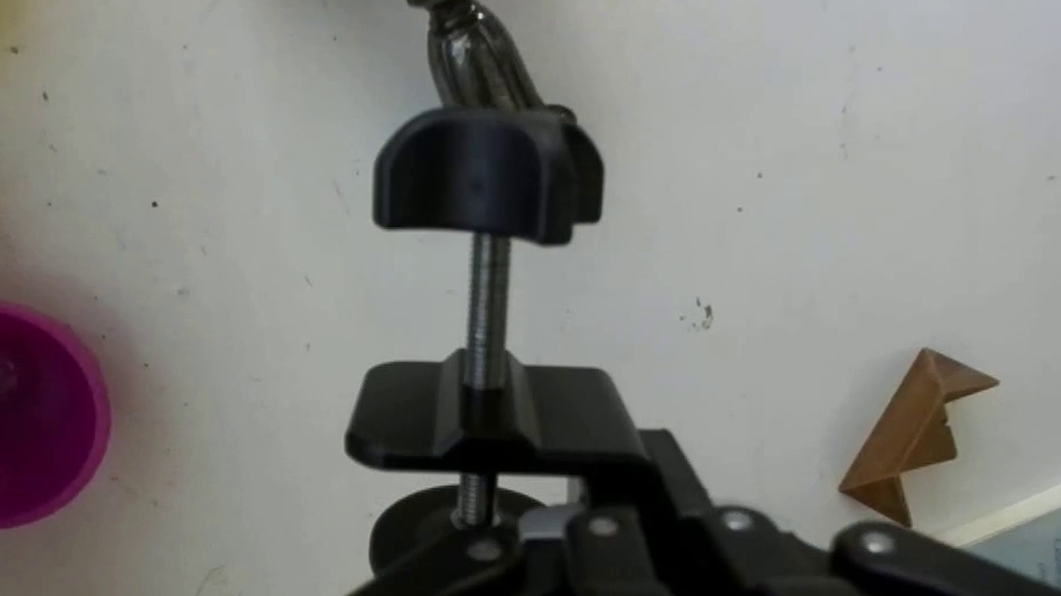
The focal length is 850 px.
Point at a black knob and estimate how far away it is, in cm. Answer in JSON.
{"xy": [485, 171], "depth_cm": 13.3}
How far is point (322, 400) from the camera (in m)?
0.271
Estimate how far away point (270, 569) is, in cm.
27.8
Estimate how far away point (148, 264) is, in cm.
24.9
